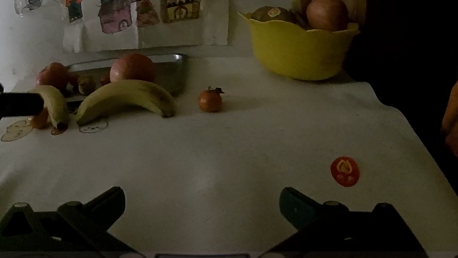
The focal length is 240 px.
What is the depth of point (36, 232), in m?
0.060
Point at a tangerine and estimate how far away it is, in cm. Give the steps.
Position in the image: (209, 99)
Opposite edges: (198, 99), (222, 100)
Size in the image = √((222 - 198)² + (100 - 99)²) = 24 px
Real size ≈ 3.0 cm
Distance from the camera = focal length × real size / size in the image = 240 × 3.0 / 24 = 30.0 cm
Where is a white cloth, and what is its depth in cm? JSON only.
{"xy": [200, 152], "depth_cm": 24.0}
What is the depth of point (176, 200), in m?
0.189
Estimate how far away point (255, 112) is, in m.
0.301
